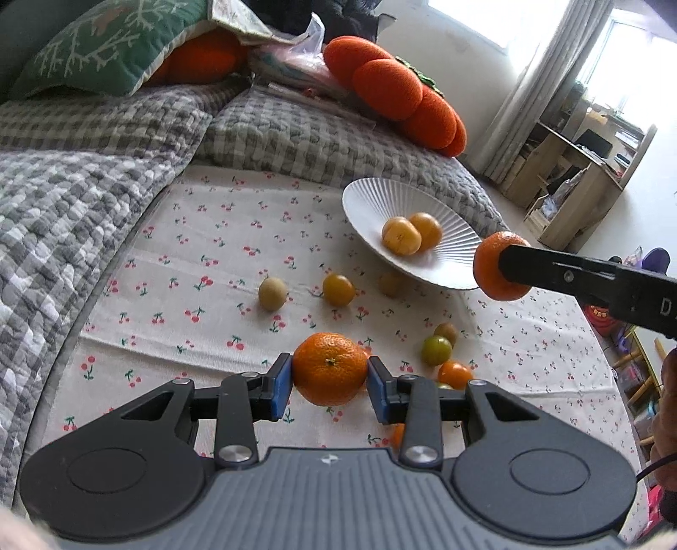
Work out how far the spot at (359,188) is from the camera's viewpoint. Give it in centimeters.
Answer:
39.6 centimetres.
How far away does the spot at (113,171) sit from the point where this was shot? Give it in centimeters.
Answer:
25.0 centimetres.
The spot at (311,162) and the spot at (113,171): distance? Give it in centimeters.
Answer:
26.7 centimetres.
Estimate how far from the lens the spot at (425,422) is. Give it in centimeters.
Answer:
7.4 centimetres.
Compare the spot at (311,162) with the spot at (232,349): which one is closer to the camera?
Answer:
The spot at (232,349).
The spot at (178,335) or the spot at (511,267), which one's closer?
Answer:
The spot at (511,267).
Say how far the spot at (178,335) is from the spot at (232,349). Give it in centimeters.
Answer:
4.5 centimetres.
